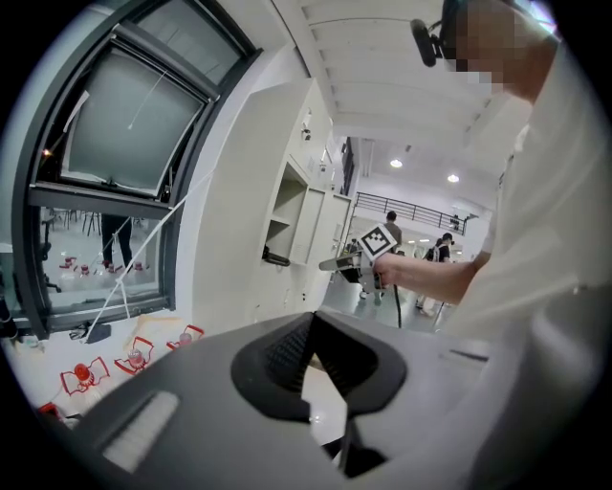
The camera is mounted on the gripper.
What depth would a depth sensor at the camera report for the point at (291, 218)? I need it in cm.
Answer:
I'd say 77.5 cm.
Depth to the point at (360, 221), please. I need it in cm.
Answer:
Looks like 627.2 cm.
What is the depth value of the point at (375, 150)? I need it in cm.
Answer:
479.3 cm from the camera.
Depth to the point at (351, 126), please. I need it in cm.
Answer:
160.3 cm.
Guess how far the point at (238, 304) is from the lens. I need it in cm.
Answer:
About 51.7 cm.
The point at (245, 275) or the point at (225, 367): which one is nearer the camera?
Answer:
I'd say the point at (225, 367).
